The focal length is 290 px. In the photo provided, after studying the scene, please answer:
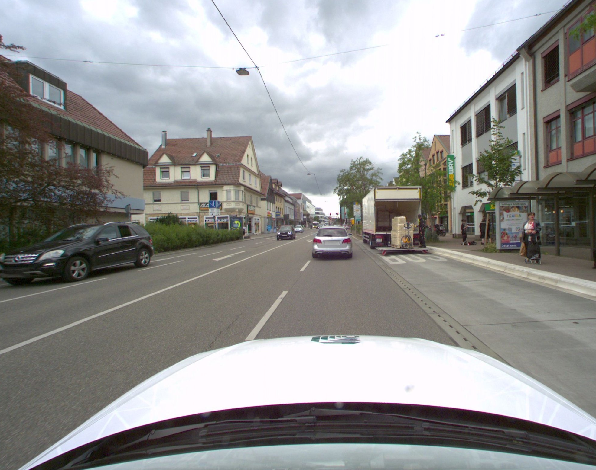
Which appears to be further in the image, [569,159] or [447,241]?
[447,241]

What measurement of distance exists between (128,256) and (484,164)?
49.8ft

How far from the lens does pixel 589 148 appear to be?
10755mm

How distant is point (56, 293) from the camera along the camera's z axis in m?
7.56

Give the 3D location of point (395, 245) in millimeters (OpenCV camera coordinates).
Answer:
(4980, 541, 14407)

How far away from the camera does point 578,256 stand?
943cm

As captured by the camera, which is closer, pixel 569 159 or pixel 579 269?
pixel 579 269

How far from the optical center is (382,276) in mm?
8305

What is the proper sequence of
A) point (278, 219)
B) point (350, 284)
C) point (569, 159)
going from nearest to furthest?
point (350, 284), point (569, 159), point (278, 219)

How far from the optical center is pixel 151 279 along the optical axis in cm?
898

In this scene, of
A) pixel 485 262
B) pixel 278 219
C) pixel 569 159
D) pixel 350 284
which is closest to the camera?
pixel 350 284

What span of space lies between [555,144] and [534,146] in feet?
2.82

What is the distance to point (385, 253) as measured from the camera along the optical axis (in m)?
14.0

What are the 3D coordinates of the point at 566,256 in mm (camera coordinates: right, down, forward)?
(9739, 769, 9577)

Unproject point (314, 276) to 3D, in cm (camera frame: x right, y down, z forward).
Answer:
(52, 122, 869)

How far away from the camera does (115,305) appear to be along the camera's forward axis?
598 centimetres

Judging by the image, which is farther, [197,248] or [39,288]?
[197,248]

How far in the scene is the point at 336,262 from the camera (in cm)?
1181

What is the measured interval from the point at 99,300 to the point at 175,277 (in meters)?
2.77

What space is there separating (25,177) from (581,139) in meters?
23.4

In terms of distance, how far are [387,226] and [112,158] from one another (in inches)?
809

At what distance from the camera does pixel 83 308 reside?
231 inches

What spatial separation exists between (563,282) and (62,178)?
17733 mm
